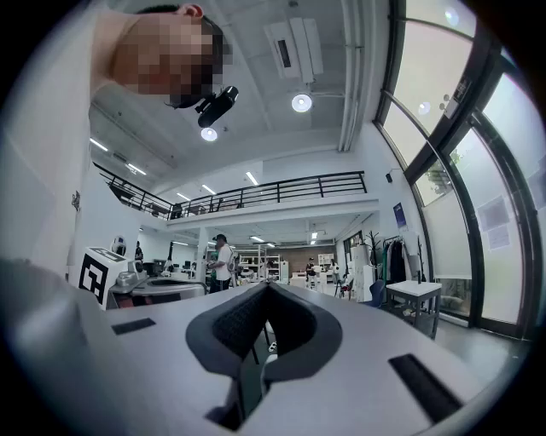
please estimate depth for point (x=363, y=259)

118.7in from the camera.

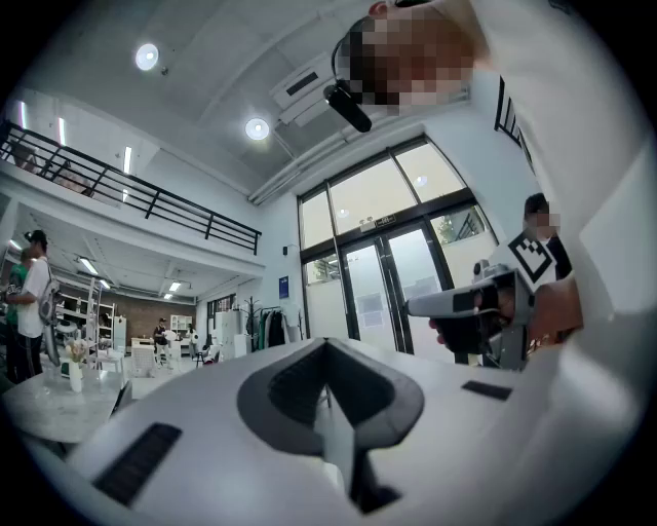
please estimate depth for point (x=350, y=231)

115.4in from the camera.

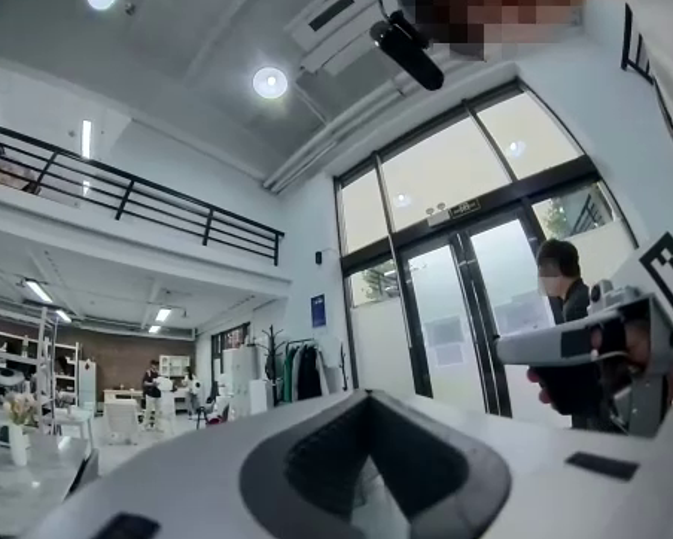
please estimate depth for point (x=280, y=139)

180.9in from the camera.

